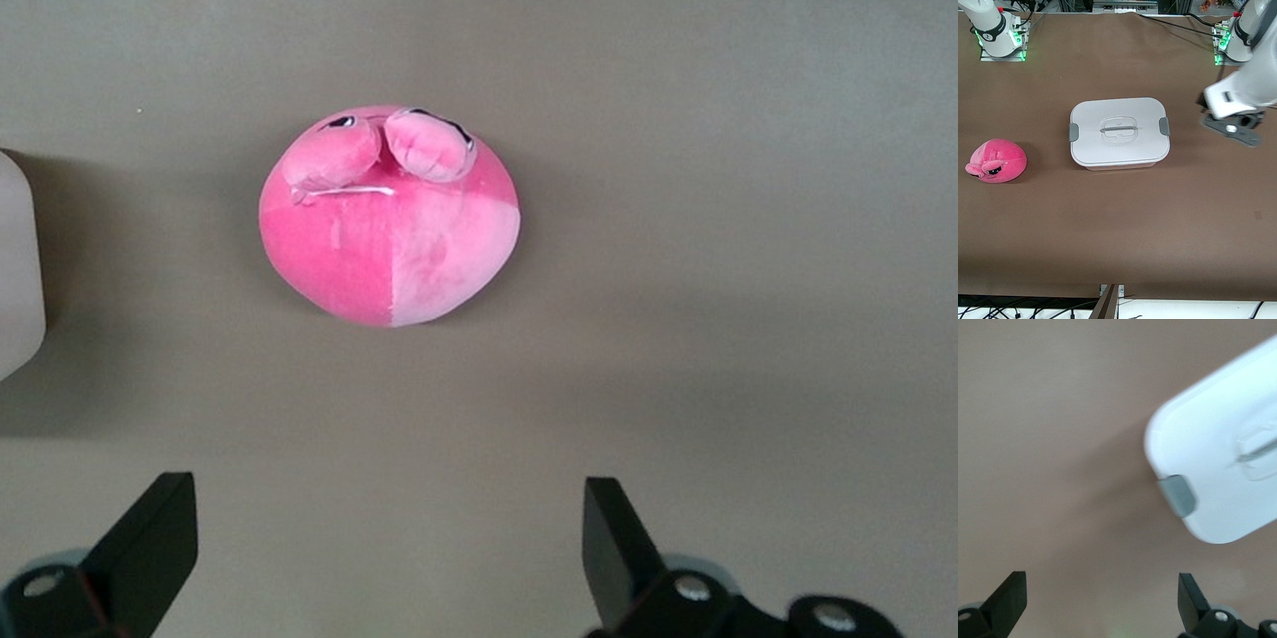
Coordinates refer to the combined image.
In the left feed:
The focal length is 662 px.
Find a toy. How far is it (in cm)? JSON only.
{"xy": [390, 234], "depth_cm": 40.5}
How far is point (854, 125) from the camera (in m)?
0.530
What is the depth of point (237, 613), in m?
0.638
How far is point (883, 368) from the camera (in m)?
0.572
